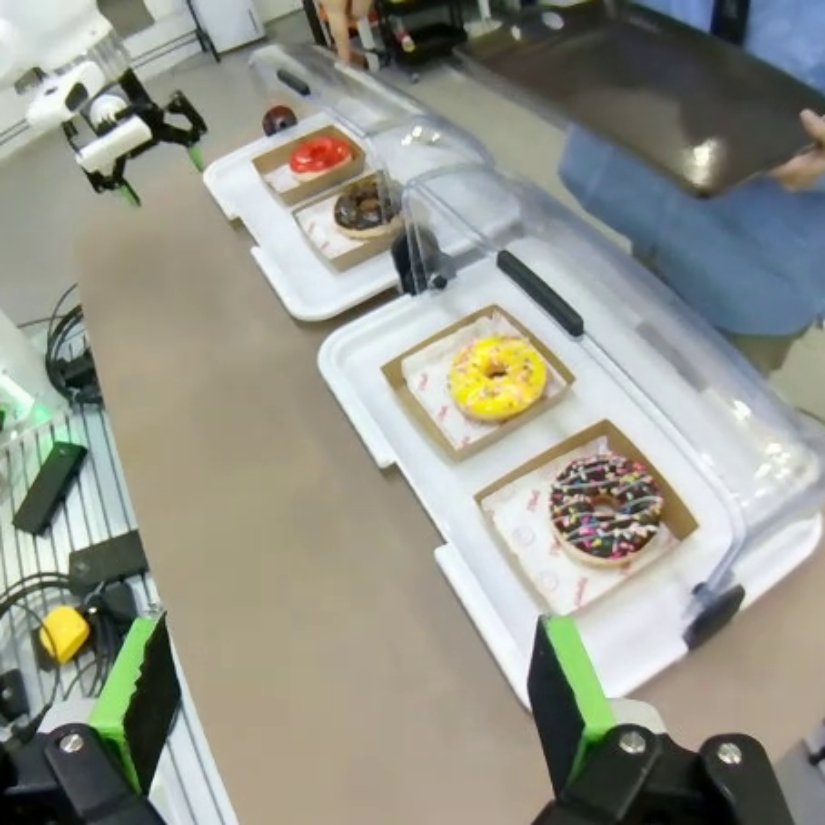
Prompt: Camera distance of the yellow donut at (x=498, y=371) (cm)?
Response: Its depth is about 61.0 cm.

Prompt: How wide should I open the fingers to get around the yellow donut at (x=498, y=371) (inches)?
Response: 3.6 in wide.

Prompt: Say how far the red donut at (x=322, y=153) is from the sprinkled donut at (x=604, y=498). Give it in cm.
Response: roughly 66.9 cm

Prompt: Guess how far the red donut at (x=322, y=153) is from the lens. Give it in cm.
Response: About 90.6 cm from the camera.

